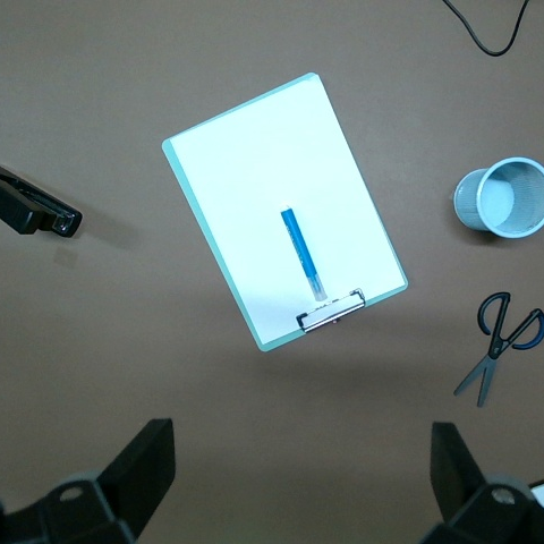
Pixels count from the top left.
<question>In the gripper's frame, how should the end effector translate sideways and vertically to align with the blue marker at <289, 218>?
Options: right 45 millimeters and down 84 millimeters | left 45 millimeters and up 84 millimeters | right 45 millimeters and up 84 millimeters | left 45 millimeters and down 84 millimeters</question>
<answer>left 45 millimeters and up 84 millimeters</answer>
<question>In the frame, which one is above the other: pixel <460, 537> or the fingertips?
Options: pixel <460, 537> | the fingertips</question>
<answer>the fingertips</answer>
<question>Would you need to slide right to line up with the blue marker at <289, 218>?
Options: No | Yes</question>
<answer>No</answer>
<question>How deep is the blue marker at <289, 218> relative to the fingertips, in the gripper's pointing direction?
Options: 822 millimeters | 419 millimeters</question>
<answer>419 millimeters</answer>
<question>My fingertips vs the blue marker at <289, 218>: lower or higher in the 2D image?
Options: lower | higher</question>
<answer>lower</answer>
